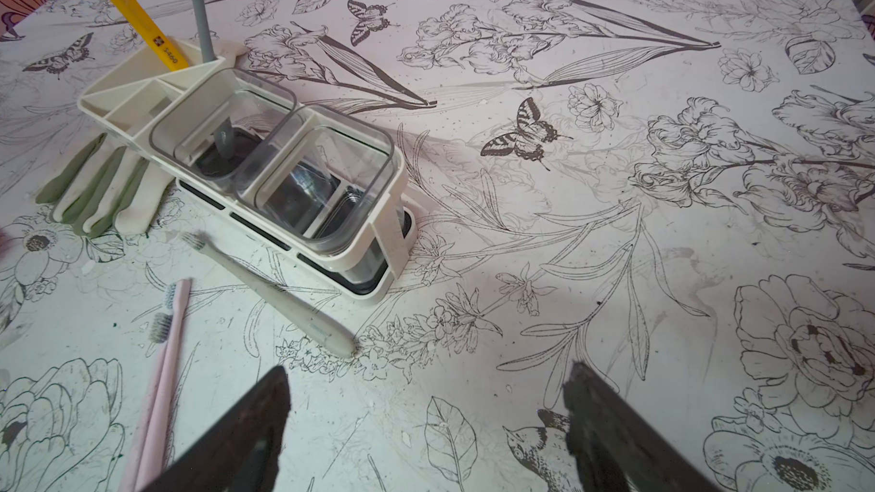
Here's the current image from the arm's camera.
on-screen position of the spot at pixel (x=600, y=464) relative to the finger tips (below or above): below
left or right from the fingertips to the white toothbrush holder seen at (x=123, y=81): left
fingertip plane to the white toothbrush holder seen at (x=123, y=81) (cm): 19
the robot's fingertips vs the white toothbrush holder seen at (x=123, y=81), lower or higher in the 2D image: lower
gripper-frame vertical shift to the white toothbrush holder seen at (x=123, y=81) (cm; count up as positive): 5
